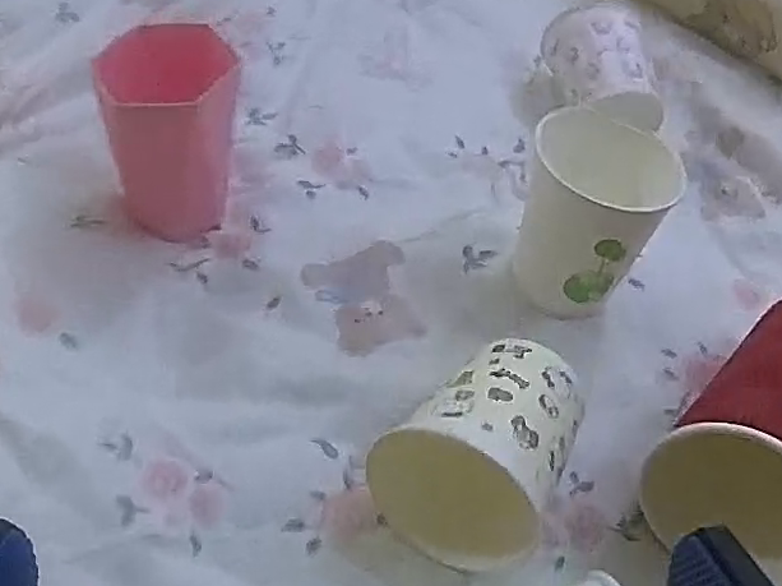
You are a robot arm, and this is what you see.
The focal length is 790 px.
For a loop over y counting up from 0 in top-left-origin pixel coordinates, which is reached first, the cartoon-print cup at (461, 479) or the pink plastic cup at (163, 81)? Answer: The pink plastic cup.
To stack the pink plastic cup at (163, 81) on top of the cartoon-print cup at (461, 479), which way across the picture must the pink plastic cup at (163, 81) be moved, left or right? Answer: Right.
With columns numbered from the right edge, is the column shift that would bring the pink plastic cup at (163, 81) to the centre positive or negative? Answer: Negative.
